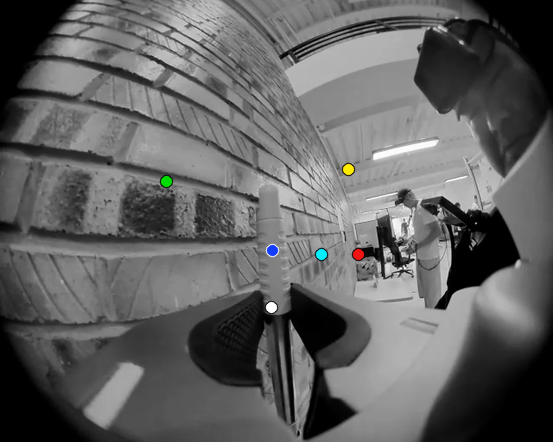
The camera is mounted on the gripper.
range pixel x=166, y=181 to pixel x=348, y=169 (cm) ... 346.9
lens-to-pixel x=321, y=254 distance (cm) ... 43.7
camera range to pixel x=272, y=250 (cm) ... 8.9
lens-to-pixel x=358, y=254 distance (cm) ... 276.2
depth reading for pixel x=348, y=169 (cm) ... 279.4
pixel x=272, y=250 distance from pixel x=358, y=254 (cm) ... 341.5
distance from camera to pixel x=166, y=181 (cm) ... 9.9
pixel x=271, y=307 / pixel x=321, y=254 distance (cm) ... 38.7
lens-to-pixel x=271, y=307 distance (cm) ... 8.9
